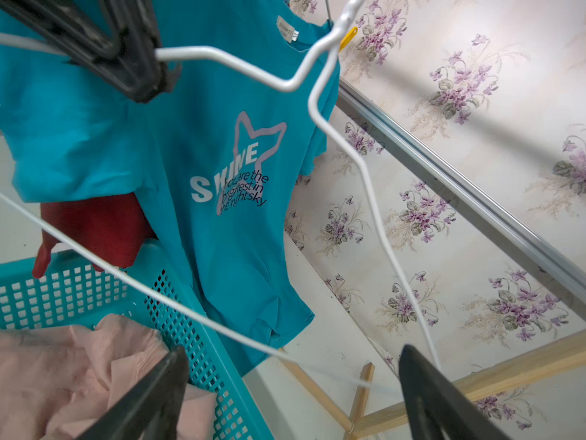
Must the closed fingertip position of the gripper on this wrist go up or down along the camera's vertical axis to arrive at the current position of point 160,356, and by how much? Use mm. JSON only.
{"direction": "down", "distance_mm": 102}

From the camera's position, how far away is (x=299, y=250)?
0.745m

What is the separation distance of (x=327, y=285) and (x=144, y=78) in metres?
0.669

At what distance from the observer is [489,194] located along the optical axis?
46.8 centimetres

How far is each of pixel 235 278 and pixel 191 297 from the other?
115 mm

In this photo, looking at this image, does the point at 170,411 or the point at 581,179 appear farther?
the point at 581,179

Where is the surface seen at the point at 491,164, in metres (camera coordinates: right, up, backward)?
(0.370, 0.097, -0.461)

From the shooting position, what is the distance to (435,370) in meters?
0.079

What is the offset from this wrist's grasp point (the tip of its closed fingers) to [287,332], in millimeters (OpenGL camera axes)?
(-11, -162, -406)

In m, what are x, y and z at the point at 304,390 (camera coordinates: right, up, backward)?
(0.022, -0.287, -0.448)

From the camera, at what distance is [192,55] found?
9.2cm

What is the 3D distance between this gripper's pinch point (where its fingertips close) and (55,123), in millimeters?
217

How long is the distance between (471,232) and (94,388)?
0.635m

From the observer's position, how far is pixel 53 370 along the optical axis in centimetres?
26.3

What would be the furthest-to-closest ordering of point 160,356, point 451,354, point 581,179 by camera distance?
1. point 451,354
2. point 581,179
3. point 160,356

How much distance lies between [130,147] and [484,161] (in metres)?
0.564

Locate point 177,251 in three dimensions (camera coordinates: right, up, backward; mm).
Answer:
(-152, -39, -324)

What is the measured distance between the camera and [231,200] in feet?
1.287

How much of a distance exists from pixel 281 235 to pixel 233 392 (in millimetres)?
308

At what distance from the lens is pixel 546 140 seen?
0.414 m

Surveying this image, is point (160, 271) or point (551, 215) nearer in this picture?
point (160, 271)

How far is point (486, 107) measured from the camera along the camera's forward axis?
45.4 centimetres

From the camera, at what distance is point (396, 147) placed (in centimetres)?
55.3

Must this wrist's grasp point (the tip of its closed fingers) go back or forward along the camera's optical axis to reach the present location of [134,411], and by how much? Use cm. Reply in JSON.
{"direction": "back", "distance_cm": 2.6}

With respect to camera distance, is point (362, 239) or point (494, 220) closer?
point (494, 220)

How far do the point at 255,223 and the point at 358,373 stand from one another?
1.221 feet

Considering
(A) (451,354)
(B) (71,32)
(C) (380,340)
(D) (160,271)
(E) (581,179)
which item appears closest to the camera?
(B) (71,32)
